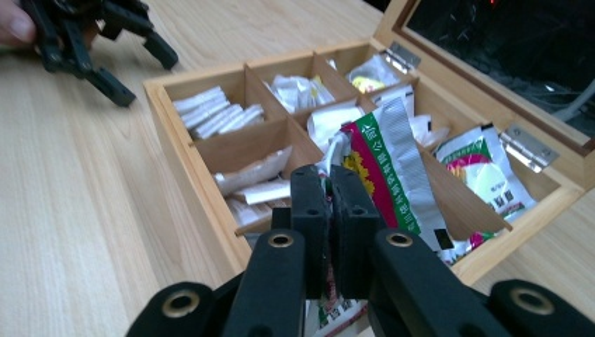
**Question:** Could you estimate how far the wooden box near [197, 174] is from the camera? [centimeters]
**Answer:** 17.6cm.

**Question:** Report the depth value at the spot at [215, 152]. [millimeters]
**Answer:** 203mm.

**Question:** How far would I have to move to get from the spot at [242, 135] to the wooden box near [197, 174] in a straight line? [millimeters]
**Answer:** 46mm.

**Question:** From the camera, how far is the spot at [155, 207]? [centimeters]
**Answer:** 24.3cm.

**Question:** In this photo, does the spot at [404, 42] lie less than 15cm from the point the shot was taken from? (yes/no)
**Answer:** No.

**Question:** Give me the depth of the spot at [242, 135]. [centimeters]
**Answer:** 20.8cm.

